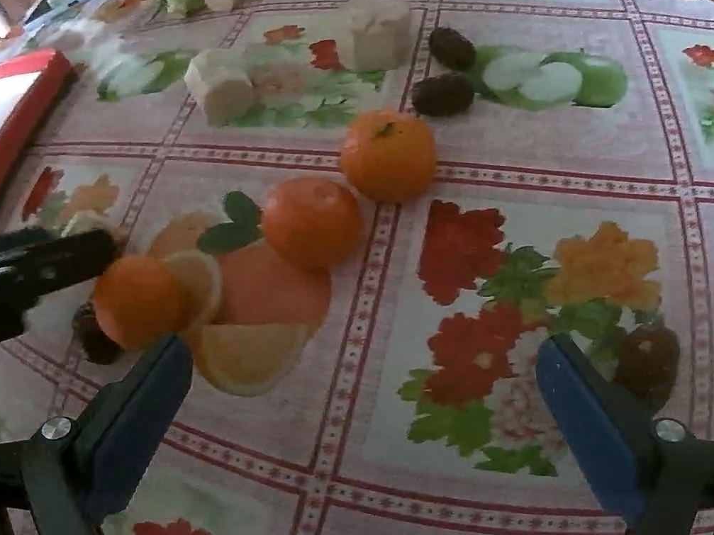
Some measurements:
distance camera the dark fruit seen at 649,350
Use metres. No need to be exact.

0.10 m.

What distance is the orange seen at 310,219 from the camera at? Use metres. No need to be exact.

0.14 m.

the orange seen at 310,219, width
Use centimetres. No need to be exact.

4 cm.

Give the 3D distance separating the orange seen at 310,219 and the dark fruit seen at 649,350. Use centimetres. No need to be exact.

11 cm.

